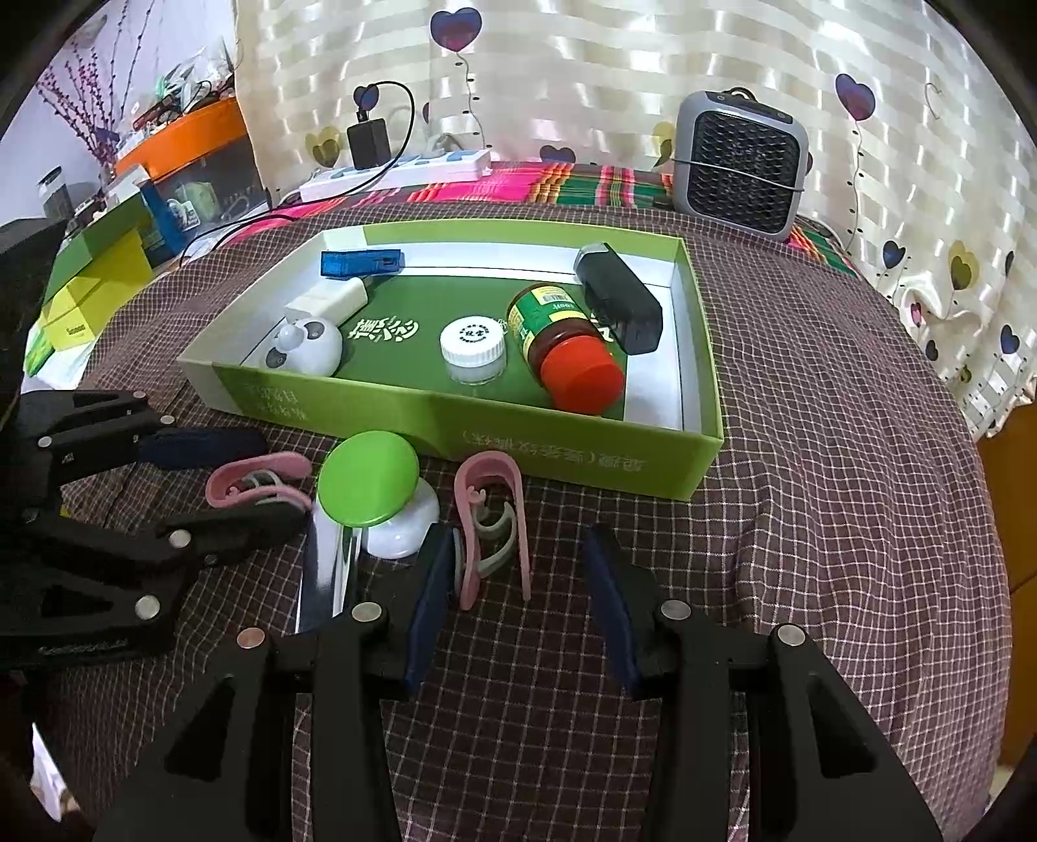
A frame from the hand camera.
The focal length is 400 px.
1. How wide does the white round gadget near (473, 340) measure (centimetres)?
about 2.6 centimetres
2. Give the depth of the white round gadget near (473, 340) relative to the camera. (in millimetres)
about 157 millimetres
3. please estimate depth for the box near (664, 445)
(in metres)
about 0.110 metres
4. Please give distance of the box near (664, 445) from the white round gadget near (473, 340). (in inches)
about 3.4 inches
